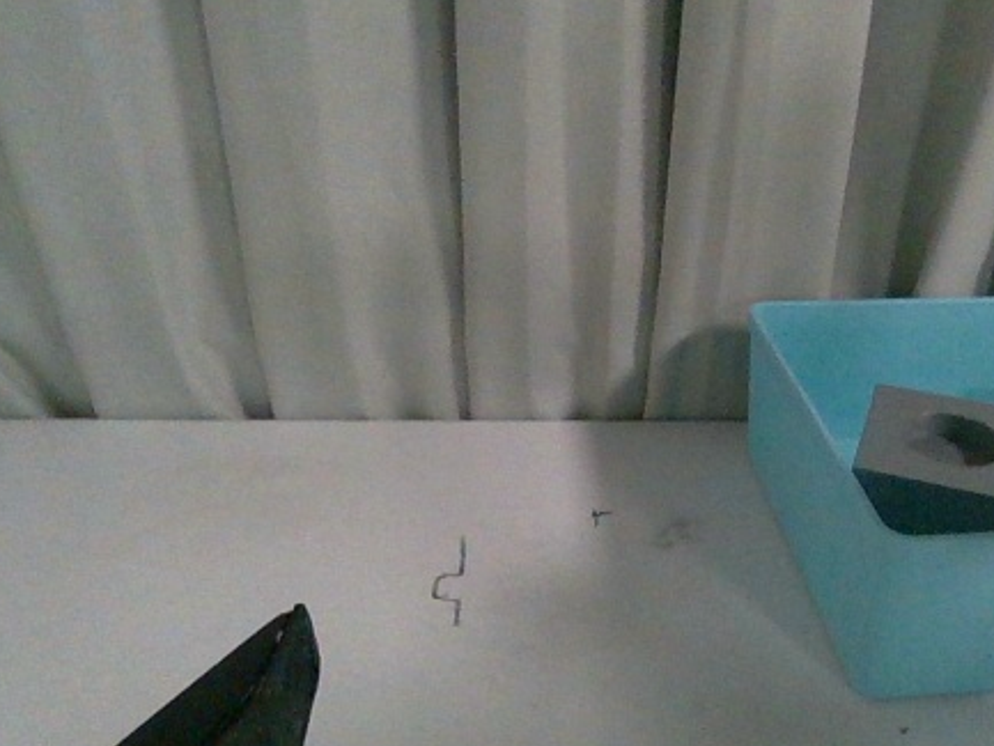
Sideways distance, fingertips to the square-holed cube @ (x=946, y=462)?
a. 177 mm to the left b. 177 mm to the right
b

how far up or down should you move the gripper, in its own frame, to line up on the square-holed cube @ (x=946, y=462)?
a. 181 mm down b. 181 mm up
a

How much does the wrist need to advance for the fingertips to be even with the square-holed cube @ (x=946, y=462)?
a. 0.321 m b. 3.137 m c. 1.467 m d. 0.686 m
a

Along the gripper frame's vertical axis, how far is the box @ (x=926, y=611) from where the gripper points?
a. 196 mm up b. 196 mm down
b

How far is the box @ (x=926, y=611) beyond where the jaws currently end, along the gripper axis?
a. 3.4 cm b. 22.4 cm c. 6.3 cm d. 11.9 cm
b

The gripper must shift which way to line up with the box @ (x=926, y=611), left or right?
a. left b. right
b

